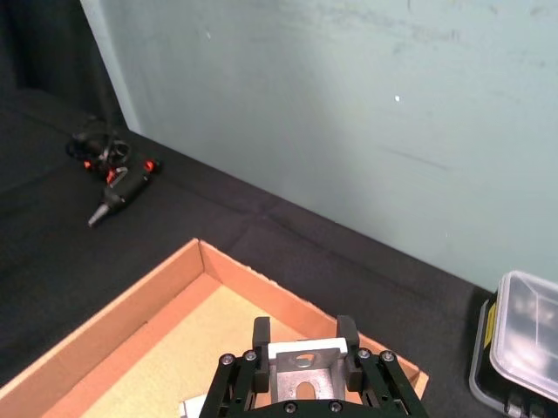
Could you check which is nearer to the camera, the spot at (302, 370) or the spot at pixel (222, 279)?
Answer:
the spot at (302, 370)
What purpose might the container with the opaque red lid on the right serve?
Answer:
The lid is clear, not opaque red.
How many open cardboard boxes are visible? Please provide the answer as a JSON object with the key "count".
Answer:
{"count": 1}
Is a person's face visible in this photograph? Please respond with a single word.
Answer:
No
